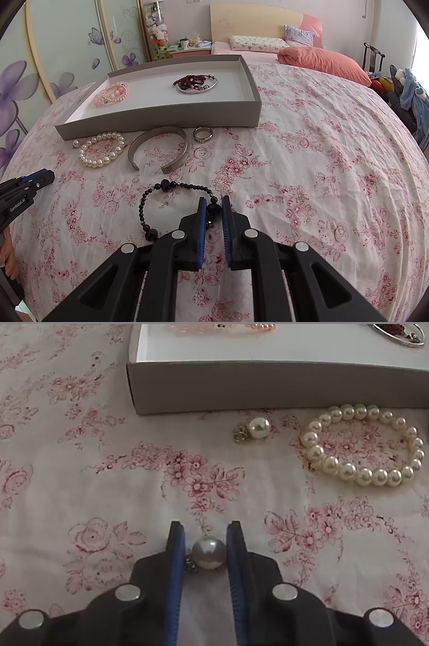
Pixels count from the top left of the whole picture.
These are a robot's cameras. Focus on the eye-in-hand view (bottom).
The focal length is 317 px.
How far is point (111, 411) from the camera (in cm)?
17.7
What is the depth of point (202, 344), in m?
0.220
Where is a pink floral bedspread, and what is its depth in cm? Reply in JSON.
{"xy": [1, 456], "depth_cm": 15.5}
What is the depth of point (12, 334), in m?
0.249
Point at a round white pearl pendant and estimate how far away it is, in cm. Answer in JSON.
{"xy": [208, 552], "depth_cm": 11.9}
